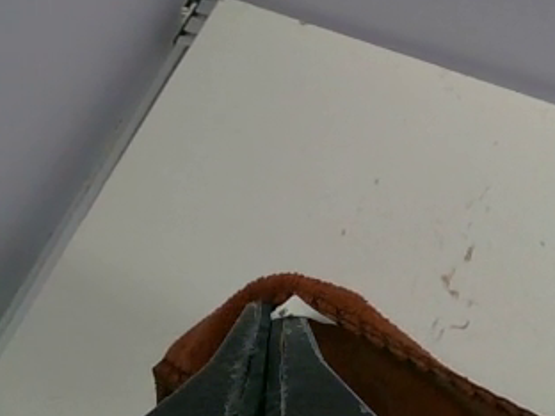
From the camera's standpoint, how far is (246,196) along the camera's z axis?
1.954 feet

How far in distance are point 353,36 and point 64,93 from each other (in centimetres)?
30.2

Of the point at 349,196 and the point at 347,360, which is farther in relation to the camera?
the point at 349,196

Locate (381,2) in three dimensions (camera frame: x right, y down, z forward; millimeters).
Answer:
(102, -200, 668)

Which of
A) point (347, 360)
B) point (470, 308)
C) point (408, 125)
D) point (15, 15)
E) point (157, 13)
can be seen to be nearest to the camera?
point (347, 360)

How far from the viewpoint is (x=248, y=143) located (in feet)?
2.05

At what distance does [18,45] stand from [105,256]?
174 mm

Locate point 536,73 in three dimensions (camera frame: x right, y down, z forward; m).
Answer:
(0.255, -0.132, 0.667)

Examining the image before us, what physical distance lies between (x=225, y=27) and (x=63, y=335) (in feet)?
1.13

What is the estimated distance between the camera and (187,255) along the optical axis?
563 mm

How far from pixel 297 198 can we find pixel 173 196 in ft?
0.35

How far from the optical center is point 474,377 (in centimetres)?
52.4

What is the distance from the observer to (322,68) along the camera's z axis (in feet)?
2.23

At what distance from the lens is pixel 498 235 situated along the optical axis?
592 mm

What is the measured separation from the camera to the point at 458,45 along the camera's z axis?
26.63 inches

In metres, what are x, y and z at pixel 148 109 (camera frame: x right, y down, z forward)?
(-0.120, -0.092, 0.654)

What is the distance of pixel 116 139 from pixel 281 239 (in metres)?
0.20

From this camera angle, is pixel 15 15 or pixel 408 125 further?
pixel 408 125

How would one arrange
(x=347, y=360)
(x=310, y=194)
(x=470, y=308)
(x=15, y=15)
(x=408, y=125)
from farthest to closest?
(x=408, y=125)
(x=310, y=194)
(x=470, y=308)
(x=15, y=15)
(x=347, y=360)

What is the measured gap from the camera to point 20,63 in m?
0.49

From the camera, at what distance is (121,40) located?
0.64 meters

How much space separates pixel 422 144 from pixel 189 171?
0.21 metres

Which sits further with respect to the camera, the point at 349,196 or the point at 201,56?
the point at 201,56
